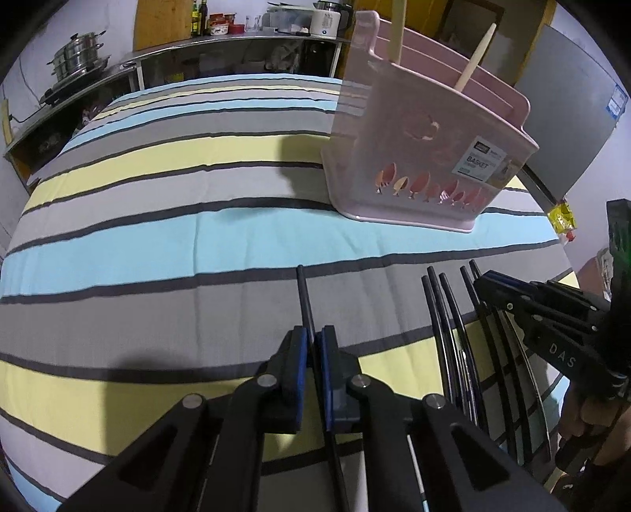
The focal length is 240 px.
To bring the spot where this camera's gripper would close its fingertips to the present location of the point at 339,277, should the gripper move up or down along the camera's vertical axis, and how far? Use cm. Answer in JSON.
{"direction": "up", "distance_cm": 3.1}

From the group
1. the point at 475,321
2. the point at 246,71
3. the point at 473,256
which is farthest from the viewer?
the point at 246,71

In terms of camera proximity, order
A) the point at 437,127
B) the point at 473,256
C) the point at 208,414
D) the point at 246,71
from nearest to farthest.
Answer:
the point at 208,414
the point at 437,127
the point at 473,256
the point at 246,71

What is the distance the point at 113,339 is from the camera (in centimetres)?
9.7

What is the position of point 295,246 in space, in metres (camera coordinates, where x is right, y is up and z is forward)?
(-0.010, 0.014, 0.146)

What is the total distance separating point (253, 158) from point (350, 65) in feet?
0.35

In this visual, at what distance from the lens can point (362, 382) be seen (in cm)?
7.8

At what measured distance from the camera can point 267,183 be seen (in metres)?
0.17

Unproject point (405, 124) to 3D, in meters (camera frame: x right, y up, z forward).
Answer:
(0.050, 0.079, 0.106)

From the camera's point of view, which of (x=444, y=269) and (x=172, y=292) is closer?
(x=172, y=292)

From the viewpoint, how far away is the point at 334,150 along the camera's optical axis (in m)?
0.17

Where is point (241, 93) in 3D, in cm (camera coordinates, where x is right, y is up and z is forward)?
(-9.7, 24.5, 25.9)

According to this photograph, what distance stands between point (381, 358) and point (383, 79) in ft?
0.48

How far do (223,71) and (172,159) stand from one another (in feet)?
4.43

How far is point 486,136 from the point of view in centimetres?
10.4

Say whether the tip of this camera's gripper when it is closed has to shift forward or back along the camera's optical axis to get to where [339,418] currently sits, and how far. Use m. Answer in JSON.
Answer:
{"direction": "back", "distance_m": 0.063}

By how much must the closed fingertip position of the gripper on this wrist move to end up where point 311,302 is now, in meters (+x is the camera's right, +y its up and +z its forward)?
(0.000, 0.018, 0.001)

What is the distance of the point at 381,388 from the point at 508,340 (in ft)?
0.49

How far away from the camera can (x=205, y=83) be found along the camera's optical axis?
0.30m

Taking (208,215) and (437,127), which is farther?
(208,215)

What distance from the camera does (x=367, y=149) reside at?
0.12m

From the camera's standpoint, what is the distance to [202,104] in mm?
226

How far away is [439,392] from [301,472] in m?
0.09

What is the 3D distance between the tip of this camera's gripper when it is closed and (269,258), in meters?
0.05

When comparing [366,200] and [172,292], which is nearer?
[172,292]

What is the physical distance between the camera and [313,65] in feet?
3.68

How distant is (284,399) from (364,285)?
8.7cm
